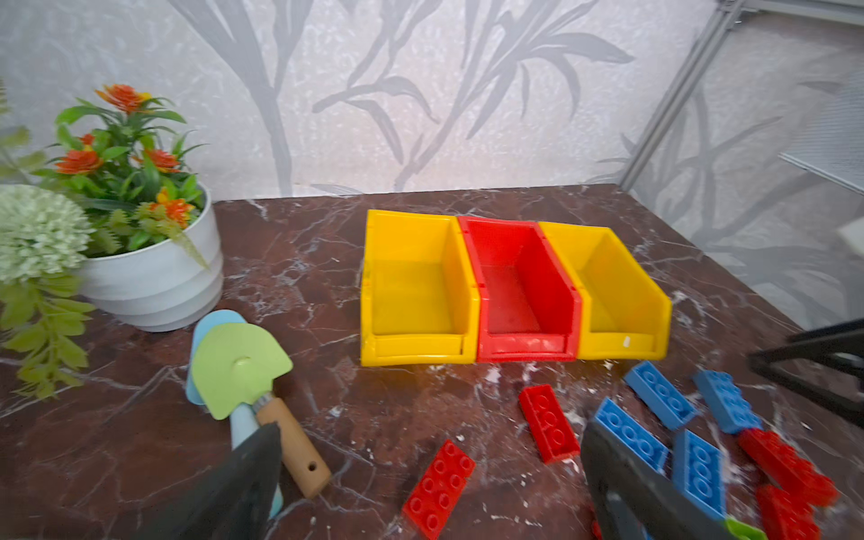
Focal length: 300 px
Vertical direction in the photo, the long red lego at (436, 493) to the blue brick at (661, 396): up.
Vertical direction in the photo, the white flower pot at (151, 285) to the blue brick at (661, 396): down.
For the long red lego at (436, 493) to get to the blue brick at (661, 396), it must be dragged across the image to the right.
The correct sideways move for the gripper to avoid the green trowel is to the right.
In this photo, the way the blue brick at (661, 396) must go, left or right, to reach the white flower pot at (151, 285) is left.
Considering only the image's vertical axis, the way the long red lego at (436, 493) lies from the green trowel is down.
